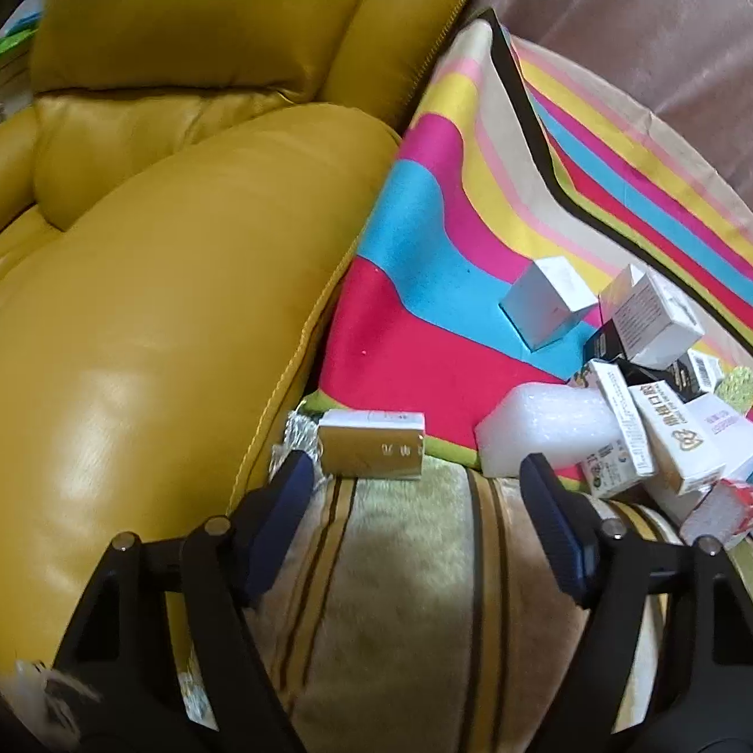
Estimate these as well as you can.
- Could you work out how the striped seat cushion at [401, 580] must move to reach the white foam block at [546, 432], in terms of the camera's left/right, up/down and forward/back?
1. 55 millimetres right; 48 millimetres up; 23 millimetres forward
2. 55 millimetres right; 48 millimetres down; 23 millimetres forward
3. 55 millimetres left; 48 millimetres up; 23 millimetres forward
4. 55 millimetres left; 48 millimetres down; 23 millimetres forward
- 1. 55 millimetres right; 48 millimetres up; 23 millimetres forward
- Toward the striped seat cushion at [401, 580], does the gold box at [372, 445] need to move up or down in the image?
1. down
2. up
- 1. down
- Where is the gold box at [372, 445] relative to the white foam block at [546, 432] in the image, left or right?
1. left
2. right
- 1. left
